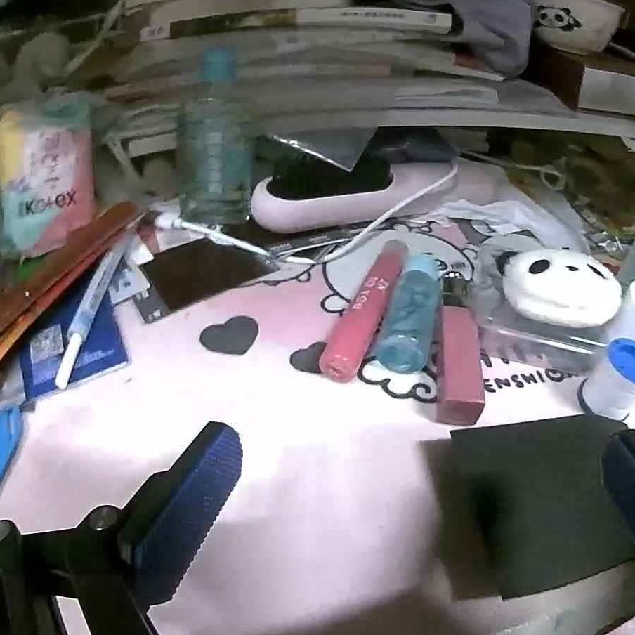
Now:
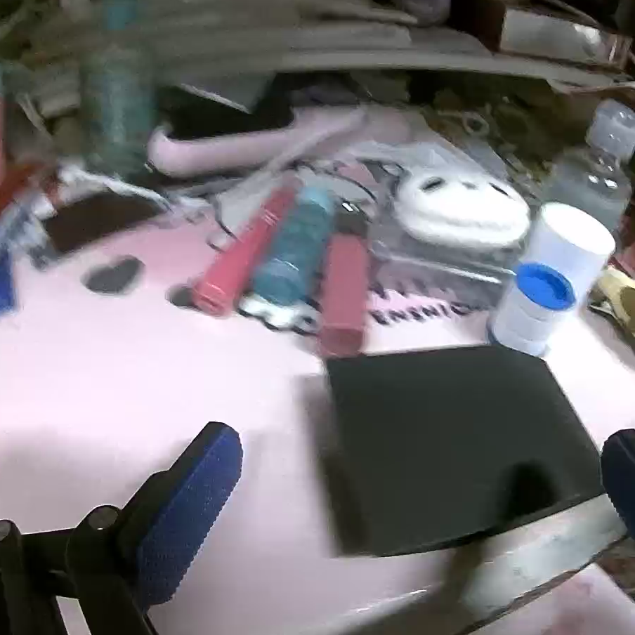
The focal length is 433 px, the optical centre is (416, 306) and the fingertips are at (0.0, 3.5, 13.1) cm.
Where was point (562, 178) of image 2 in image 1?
out of view
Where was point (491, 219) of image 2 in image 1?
[591, 302]
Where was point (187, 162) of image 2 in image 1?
[290, 219]
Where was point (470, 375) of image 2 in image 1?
[572, 443]
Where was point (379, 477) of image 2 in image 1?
[507, 534]
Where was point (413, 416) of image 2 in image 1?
[529, 481]
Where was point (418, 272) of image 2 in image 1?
[518, 341]
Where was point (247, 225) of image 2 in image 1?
[360, 290]
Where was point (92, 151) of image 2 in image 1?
[187, 198]
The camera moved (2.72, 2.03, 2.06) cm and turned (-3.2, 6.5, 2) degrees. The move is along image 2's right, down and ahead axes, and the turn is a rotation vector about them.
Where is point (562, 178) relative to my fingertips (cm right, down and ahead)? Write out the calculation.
Match in image 1: out of view, so can't triangulate
Depth by eye ~ 21.7 cm
Right of the camera ~ 7.9 cm
Down from the camera ~ -6.9 cm
From the fingertips = (right, down, depth) - fingertips = (7.9, -6.9, 21.7) - (0.0, 3.5, 13.1) = (7.9, -10.4, 8.6) cm
Would closing now pinch that exact spot? no
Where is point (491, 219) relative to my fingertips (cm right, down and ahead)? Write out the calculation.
Match in image 1: (591, 302)
Lens distortion: small
Without the rotation = (591, 302) rotated by (3.2, -6.5, -2) degrees = (536, 273)
Disparity in y = 273 - 219 = 54 px
Pixels from centre = 273 - 306 = -33 px
Depth = (focal length * move down - pixels from centre * move ahead) / disparity = (433 * 2.03 - (-33) * 2.06) / 54 = (878.99 - (-67.98)) / 54 = 946.97 / 54 = 17.5 cm
Right of the camera = (x - centre x) * depth / focal length = (491 - 416) * 17.5 / 433 = 3.0 cm
Down from the camera = (y - centre y) * depth / focal length = (219 - 306) * 17.5 / 433 = -3.5 cm
From the fingertips = (right, down, depth) - fingertips = (3.0, -3.5, 17.5) - (0.0, 3.5, 13.1) = (3.0, -7.0, 4.4) cm
Would closing now pinch that exact spot? no
